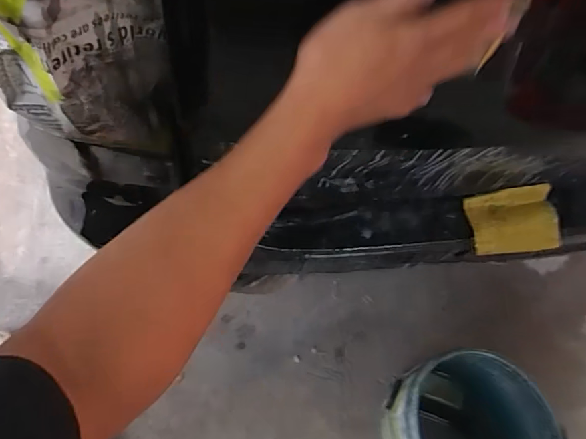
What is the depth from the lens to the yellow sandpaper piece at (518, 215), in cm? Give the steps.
Edges: (470, 227), (558, 215)
True size across the line of sight ≈ 13.5 cm
Size in the image = √((558 − 470)² + (227 − 215)²) = 89 px
Focal length ≈ 440 px
Depth = focal length × true size ÷ size in the image = 440 × 13.5 ÷ 89 = 66.7 cm
